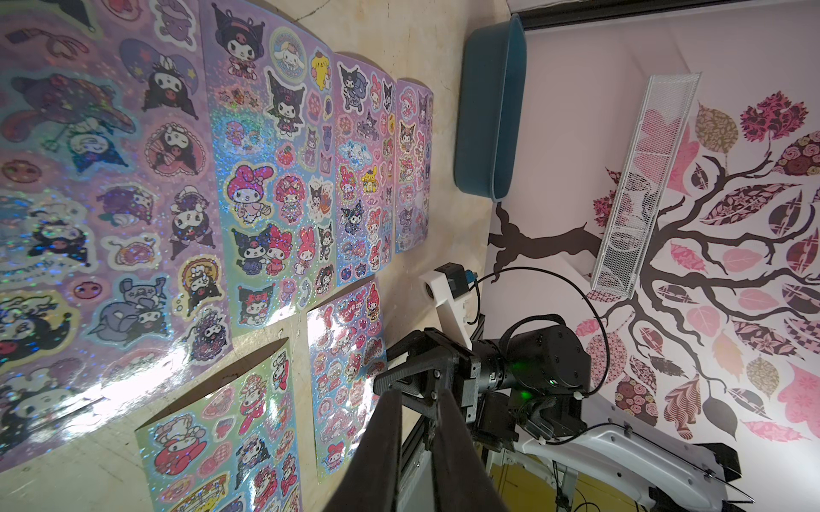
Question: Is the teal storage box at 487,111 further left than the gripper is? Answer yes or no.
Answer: no

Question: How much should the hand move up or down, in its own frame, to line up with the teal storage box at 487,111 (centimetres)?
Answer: up 6.4 cm

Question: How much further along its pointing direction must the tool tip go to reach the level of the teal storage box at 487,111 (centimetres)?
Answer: roughly 36.8 cm

